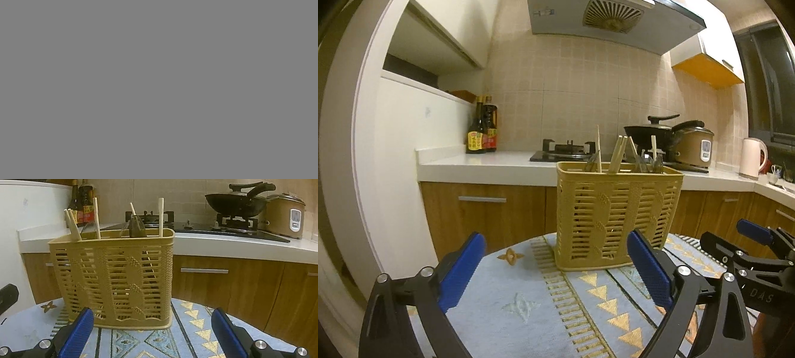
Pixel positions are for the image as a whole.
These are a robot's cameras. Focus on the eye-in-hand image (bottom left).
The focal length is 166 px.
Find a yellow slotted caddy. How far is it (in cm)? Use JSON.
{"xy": [114, 281], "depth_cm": 22.3}
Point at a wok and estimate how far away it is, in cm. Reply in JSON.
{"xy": [238, 199], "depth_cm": 57.0}
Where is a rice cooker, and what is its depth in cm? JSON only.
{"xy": [287, 215], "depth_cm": 65.6}
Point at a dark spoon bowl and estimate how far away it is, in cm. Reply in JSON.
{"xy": [137, 225], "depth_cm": 21.1}
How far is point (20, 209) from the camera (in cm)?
48.9
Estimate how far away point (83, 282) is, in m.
0.229
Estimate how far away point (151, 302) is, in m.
0.238
